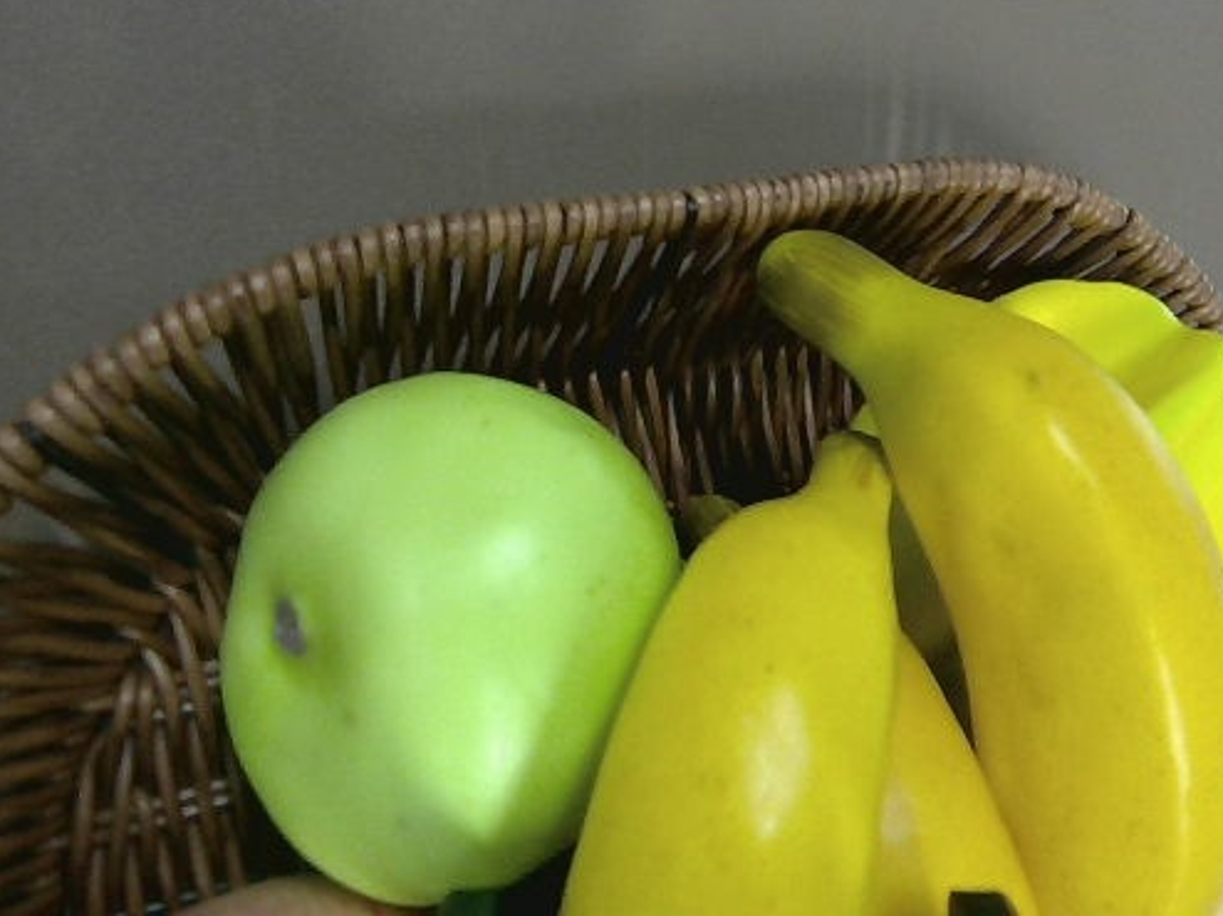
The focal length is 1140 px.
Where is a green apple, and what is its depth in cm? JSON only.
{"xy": [456, 575], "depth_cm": 14.8}
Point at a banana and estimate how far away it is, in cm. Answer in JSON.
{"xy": [1060, 526], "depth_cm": 15.4}
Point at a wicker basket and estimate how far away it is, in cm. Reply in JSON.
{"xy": [33, 761], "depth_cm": 17.6}
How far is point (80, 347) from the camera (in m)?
0.19
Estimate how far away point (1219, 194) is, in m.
0.31
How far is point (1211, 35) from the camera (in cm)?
30.5
